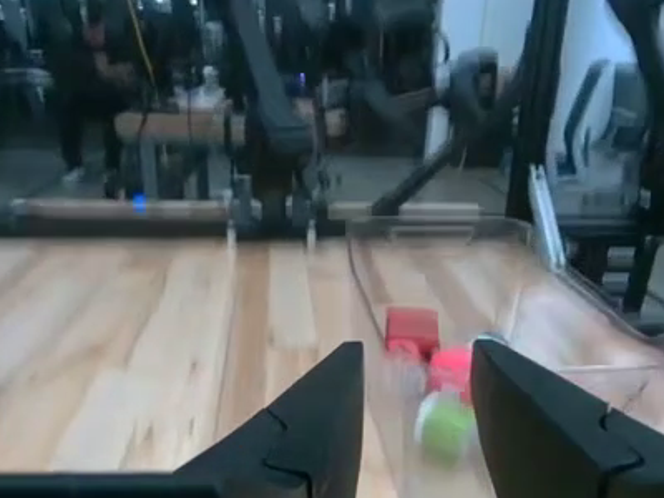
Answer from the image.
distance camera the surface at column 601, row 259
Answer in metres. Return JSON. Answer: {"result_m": 0.838}
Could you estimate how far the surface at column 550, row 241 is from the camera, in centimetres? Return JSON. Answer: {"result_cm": 73.4}
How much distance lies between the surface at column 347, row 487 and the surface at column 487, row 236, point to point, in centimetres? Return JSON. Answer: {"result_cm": 76.6}
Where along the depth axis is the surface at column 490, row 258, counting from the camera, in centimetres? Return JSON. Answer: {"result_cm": 72.3}
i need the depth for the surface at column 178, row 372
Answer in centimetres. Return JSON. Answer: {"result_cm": 44.0}
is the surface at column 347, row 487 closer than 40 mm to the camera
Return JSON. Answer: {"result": false}
